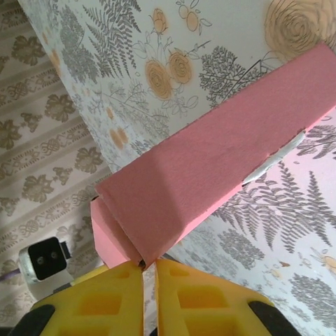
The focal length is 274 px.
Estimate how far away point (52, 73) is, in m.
0.637
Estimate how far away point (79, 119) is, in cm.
66.6
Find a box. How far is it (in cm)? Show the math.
Location: (222, 161)
Endpoints: (192, 123), (242, 183)
Size in pixels = sqrt((242 - 192)^2 + (183 - 123)^2) = 78 px
Physical size ≈ 2.8 cm
Depth = focal length * physical size / size in pixels = 274 * 2.8 / 78 = 9.8 cm
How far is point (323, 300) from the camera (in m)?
0.229
